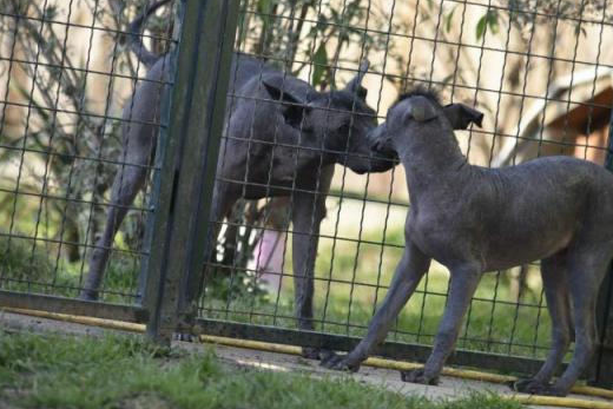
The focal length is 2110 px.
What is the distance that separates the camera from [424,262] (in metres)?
10.1

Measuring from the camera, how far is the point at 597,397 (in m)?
10.5

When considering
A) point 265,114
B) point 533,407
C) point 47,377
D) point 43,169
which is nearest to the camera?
point 47,377

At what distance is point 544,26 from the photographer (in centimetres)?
2011

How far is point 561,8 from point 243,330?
20.6 feet

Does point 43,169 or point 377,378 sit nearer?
point 377,378

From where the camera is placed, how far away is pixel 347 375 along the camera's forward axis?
9411 millimetres

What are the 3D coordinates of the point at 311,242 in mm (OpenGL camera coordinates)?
(29, -204, -11407)

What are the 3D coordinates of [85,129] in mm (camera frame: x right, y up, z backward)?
(-1718, 586, -16420)

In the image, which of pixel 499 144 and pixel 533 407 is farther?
pixel 499 144

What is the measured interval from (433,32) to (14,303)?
10469 millimetres

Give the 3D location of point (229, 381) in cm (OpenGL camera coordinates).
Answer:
(-30, -68, -815)

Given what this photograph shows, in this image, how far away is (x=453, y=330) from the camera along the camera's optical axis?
9553 millimetres

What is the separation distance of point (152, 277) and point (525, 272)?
6518 millimetres

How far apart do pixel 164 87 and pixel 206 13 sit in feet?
7.31

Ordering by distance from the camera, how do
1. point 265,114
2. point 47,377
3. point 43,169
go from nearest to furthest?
point 47,377, point 265,114, point 43,169

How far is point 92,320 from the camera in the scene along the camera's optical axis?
10847 millimetres

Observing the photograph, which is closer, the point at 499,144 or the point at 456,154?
the point at 456,154

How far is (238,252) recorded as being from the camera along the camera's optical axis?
51.1 ft

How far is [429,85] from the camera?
10509 millimetres

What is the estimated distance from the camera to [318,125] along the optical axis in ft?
36.5

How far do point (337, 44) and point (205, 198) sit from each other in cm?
530

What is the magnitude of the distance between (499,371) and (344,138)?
147 centimetres
